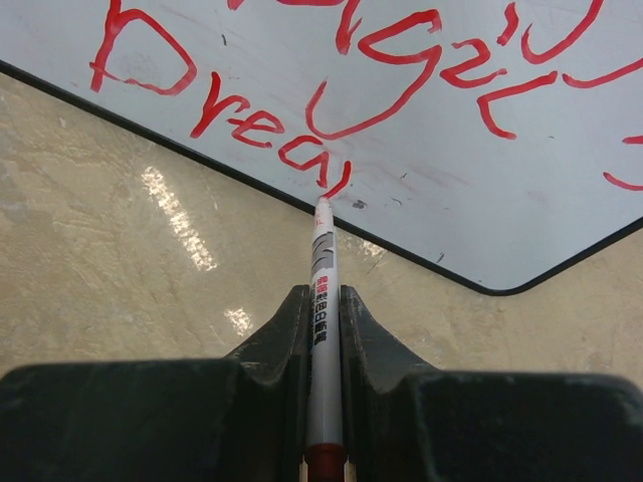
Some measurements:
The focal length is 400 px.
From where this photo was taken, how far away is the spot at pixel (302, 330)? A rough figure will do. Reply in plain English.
That's 10 cm.
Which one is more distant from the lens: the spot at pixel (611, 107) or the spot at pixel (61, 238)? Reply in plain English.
The spot at pixel (61, 238) sits farther back.
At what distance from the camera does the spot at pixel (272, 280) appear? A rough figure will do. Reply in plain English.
I'd estimate 22 cm.
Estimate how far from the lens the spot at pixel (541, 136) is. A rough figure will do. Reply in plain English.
It's roughly 15 cm from the lens.
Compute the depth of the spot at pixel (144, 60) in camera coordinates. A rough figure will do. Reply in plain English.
15 cm, roughly.
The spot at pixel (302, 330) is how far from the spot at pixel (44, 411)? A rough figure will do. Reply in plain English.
Straight line: 7 cm.
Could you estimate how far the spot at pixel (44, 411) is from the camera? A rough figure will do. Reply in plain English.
It's 3 cm away.
